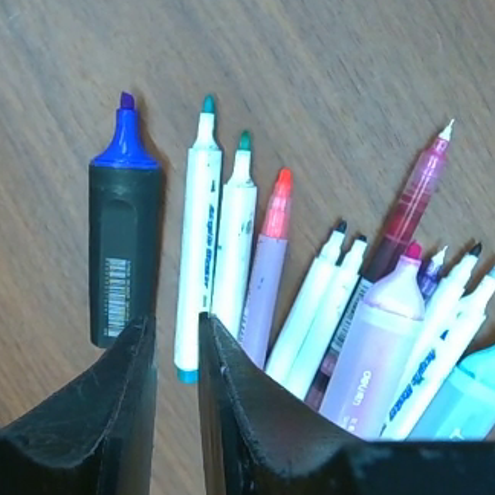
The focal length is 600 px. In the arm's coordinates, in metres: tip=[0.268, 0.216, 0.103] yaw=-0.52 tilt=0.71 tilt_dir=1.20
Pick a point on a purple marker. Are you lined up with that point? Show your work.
Purple marker: pixel (271, 245)
Where the gripper would land, going straight down: (204, 264)
Gap right in the image ≈ 0.024 m
Gap up in the image ≈ 0.008 m
Image right, in the arm's axes = (cos(yaw), sin(yaw)) = (cos(-0.52), sin(-0.52)) = (0.868, -0.497)
Image up, in the arm's axes = (-sin(yaw), cos(yaw)) = (0.497, 0.868)
Move = gap right × image right + gap up × image up = 0.024 × (0.868, -0.497) + 0.008 × (0.497, 0.868) = (0.025, -0.005) m
Goal = tip + move = (0.268, 0.216) + (0.025, -0.005) = (0.293, 0.211) m
Length of the move = √(0.025² + (-0.005)²) = 0.025 m
Lined up (within 0.02 m)? 0.025 ≥ 0.02, so no
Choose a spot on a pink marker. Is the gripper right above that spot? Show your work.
Pink marker: pixel (379, 341)
Where the gripper would land, going straight down: (204, 264)
Gap right in the image ≈ 0.063 m
Gap up in the image ≈ -0.023 m
Image right, in the arm's axes = (cos(yaw), sin(yaw)) = (cos(-0.52), sin(-0.52)) = (0.868, -0.497)
Image up, in the arm's axes = (-sin(yaw), cos(yaw)) = (0.497, 0.868)
Move = gap right × image right + gap up × image up = 0.063 × (0.868, -0.497) + (-0.023) × (0.497, 0.868) = (0.043, -0.051) m
Goal = tip + move = (0.268, 0.216) + (0.043, -0.051) = (0.311, 0.165) m
Length of the move = √(0.043² + (-0.051)²) = 0.067 m
Lined up (within 0.02 m)? 0.067 ≥ 0.02, so no
